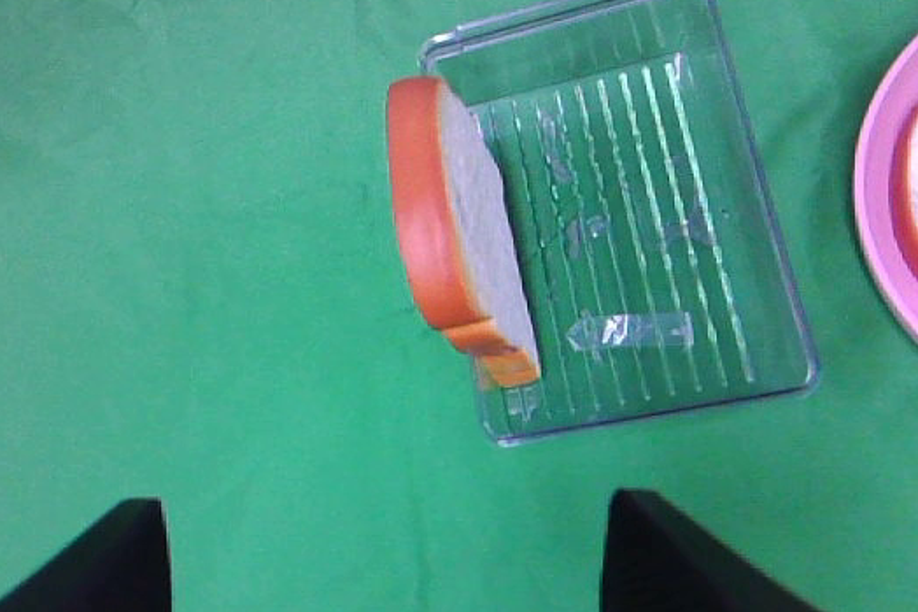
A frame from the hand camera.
What's the lateral misalignment of the plate located at 917,72 relative to the jaws (centimeters)?
Seen from the wrist camera, the plate located at 917,72 is offset from the fingertips by 23.6cm right.
Along the approach direction, how far is the plate located at 917,72 past the fingertips (centimeters)?
Only counting the approach direction, the plate located at 917,72 is forward of the fingertip plane by 28.7cm.
